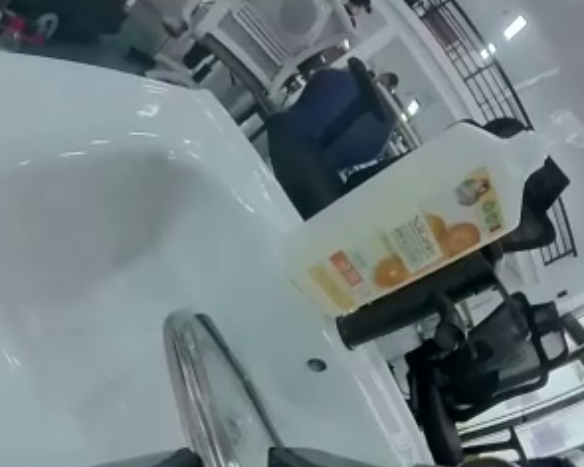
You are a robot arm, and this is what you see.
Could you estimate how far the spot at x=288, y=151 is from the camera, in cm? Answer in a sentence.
It's about 74.1 cm away.

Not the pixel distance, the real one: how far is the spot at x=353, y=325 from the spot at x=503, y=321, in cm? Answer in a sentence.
It comes to 141.1 cm.

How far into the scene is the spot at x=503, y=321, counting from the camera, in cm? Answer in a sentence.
That's 132.2 cm.

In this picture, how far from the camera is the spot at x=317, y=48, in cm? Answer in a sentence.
It's about 137.0 cm away.

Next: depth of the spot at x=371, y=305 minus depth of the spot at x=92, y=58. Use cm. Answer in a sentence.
That's about -75.6 cm.

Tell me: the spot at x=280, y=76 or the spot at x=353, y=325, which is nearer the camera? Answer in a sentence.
The spot at x=353, y=325 is in front.

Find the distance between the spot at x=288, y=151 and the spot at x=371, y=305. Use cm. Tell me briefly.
approx 50.0 cm

